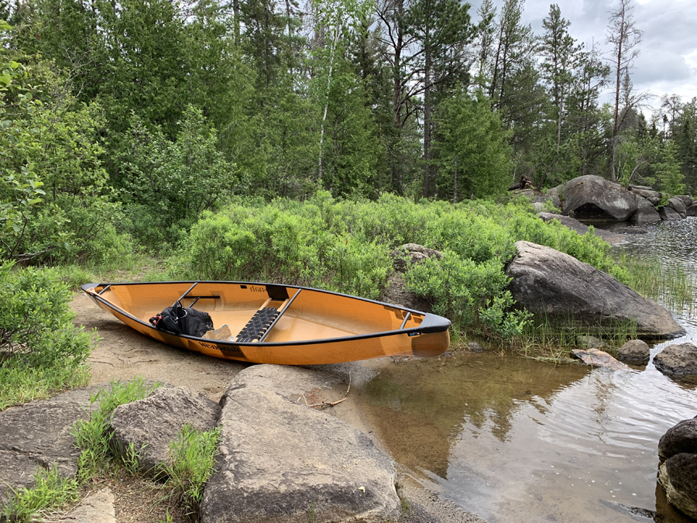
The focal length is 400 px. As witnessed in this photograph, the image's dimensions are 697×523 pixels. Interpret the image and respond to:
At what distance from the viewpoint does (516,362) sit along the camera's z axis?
568 cm

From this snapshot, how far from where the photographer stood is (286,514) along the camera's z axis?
7.78ft

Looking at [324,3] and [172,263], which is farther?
[324,3]

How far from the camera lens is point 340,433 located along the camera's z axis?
3336mm

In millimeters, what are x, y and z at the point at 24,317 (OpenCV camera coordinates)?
(-2780, 478, 3443)

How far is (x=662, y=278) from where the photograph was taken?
381 inches

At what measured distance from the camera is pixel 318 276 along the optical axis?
6.98 meters

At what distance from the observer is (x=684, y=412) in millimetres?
4383

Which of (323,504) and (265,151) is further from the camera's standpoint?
(265,151)

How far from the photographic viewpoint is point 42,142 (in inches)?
295

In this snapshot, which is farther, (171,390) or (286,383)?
(286,383)

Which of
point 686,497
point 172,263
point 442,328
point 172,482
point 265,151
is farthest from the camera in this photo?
point 265,151

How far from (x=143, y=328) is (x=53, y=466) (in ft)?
10.5

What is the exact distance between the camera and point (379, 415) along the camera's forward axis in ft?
13.6

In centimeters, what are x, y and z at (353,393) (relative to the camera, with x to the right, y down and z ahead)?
(6, 150, 456)

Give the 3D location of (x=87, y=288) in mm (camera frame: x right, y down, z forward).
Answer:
(-3836, 399, 5910)

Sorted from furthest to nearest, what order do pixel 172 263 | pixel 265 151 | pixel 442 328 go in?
pixel 265 151, pixel 172 263, pixel 442 328

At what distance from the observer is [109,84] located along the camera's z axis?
42.5 feet

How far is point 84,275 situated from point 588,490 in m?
8.08

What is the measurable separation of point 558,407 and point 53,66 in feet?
48.5

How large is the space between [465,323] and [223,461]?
4559 millimetres

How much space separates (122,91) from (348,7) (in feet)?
30.2

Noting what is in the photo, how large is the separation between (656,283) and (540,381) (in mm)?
6317
